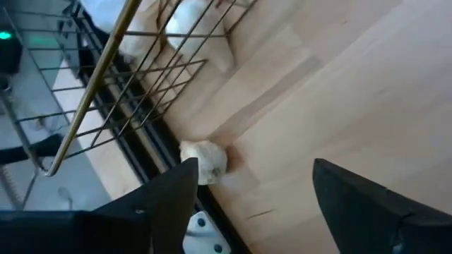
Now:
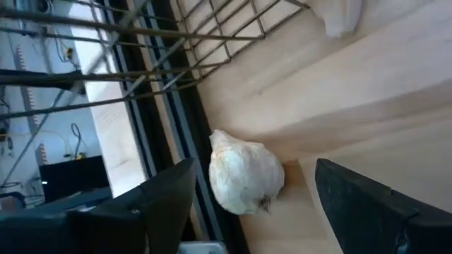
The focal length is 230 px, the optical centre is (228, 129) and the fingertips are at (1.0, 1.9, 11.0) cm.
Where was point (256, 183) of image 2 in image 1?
[207, 161]
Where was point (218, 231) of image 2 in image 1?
[199, 202]
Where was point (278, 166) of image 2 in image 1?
[221, 150]
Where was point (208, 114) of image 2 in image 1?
[175, 132]
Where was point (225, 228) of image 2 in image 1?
[203, 199]
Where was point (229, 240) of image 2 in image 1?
[208, 207]
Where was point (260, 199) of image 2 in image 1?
[212, 170]
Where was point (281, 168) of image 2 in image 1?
[223, 152]
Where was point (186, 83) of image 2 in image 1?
[155, 117]
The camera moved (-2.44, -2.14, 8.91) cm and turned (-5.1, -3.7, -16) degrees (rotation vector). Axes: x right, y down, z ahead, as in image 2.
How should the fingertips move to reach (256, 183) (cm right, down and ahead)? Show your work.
Match in image 1: (207, 161)
Lens distortion: small
With the camera's turn undone = (207, 161) rotated by (5.1, 3.7, 16) degrees = (217, 136)
Shift in y = 136 - 183 = -47 px
Pixels from centre = 136 - 129 = 7 px
Depth = (focal length * move down - pixels from centre * move ahead) / shift = (230 * (-2.14) - 7 * 8.91) / (-47) = (-492.2 - 62.37) / (-47) = -554.57 / (-47) = 11.8 cm
Right of the camera = (x - centre x) * depth / focal length = (256 - 228) * 11.8 / 230 = 1.4 cm
Down from the camera = (y - centre y) * depth / focal length = (183 - 129) * 11.8 / 230 = 2.8 cm
From the fingertips = (right, down, depth) - fingertips = (1.4, 2.8, 11.8) - (1.0, 1.9, 11.0) = (0.4, 0.9, 0.8) cm
Between the fingers? maybe
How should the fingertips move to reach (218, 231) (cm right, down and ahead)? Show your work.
Match in image 1: (199, 202)
Lens distortion: small
With the camera's turn undone = (199, 202) rotated by (5.1, 3.7, 16) degrees = (199, 171)
Shift in y = 171 - 231 = -60 px
Pixels from centre = 171 - 129 = 42 px
Depth = (focal length * move down - pixels from centre * move ahead) / shift = (230 * (-2.14) - 42 * 8.91) / (-60) = (-492.2 - 374.22) / (-60) = -866.42 / (-60) = 14.4 cm
Right of the camera = (x - centre x) * depth / focal length = (218 - 228) * 14.4 / 230 = -0.6 cm
Down from the camera = (y - centre y) * depth / focal length = (231 - 129) * 14.4 / 230 = 6.4 cm
From the fingertips = (right, down, depth) - fingertips = (-0.6, 6.4, 14.4) - (1.0, 1.9, 11.0) = (-1.6, 4.5, 3.4) cm
Between the fingers? no
